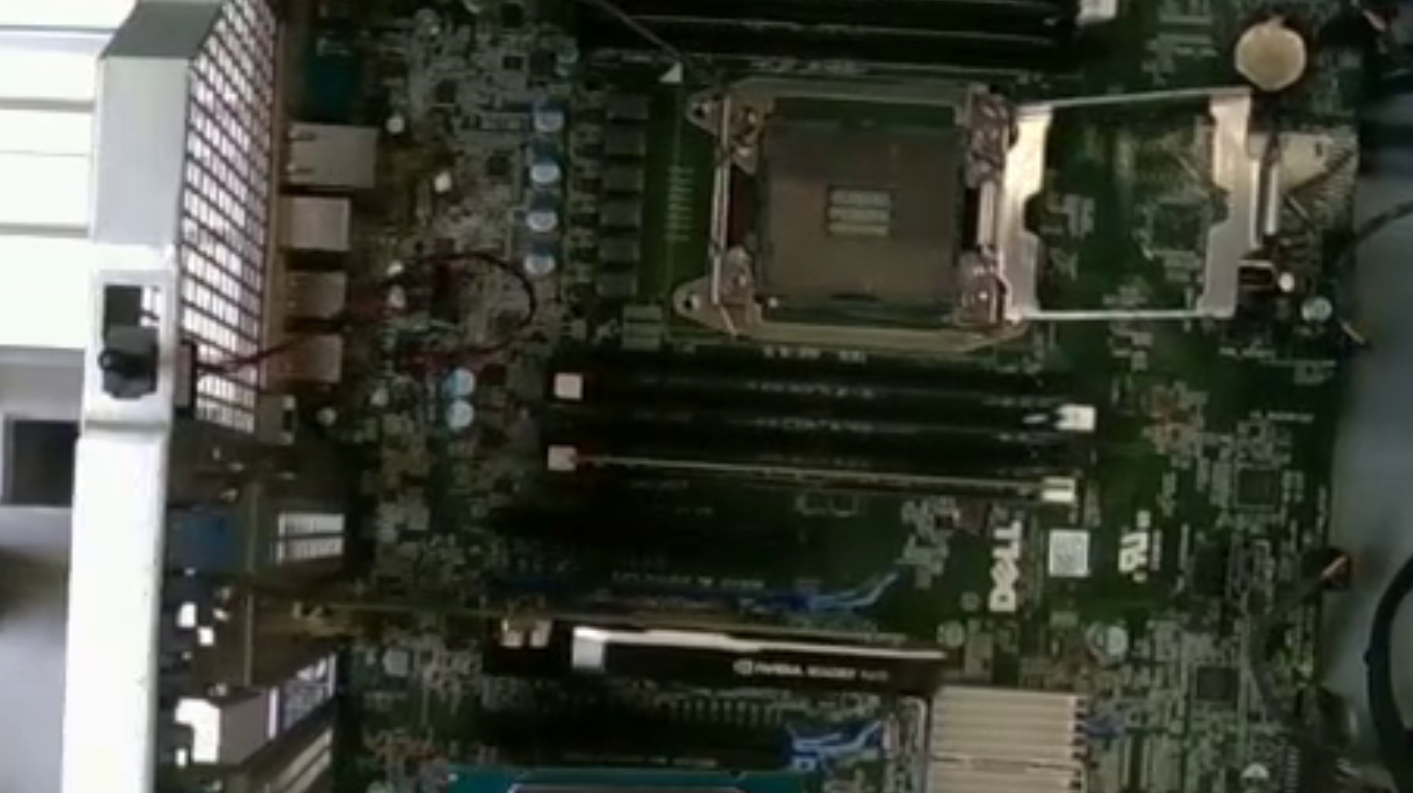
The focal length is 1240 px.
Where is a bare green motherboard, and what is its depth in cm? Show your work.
Position in the image: (1063, 496)
Endpoints: (329, 433), (1328, 445)
Size in pixels = sqrt((1328 - 329)^2 + (445 - 433)^2) = 999 px
Physical size: about 29.4 cm
Distance = focal length * physical size / size in pixels = 1240 * 29.4 / 999 = 36.5 cm
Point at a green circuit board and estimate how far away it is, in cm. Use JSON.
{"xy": [1126, 593], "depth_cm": 36.3}
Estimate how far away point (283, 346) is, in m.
0.34
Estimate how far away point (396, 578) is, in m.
0.37
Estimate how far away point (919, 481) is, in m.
0.36
